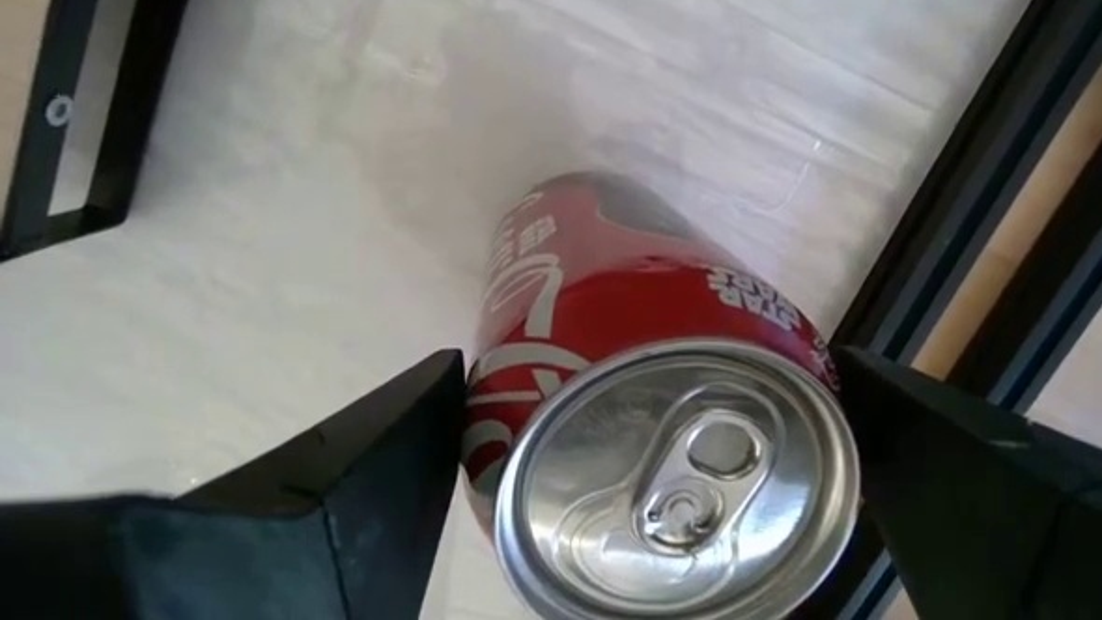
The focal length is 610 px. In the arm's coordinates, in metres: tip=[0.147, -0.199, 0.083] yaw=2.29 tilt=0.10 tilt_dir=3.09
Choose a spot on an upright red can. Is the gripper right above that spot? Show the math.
Upright red can: pixel (645, 396)
Spot straight below the gripper: (654, 385)
Gap right in the image ≈ -0.005 m
Gap up in the image ≈ 0.010 m
Image right, in the arm's axes = (cos(yaw), sin(yaw)) = (cos(2.29), sin(2.29)) = (-0.659, 0.752)
Image up, in the arm's axes = (-sin(yaw), cos(yaw)) = (-0.752, -0.659)
Move = gap right * image right + gap up * image up = -0.005 * (-0.659, 0.752) + 0.010 * (-0.752, -0.659) = (-0.004, -0.010) m
Goal = tip + move = (0.147, -0.199) + (-0.004, -0.010) = (0.143, -0.209) m
Length of the move = sqrt((-0.004)^2 + (-0.010)^2) = 0.011 m
Lined up (within 0.02 m)? 0.011 < 0.02, so yes
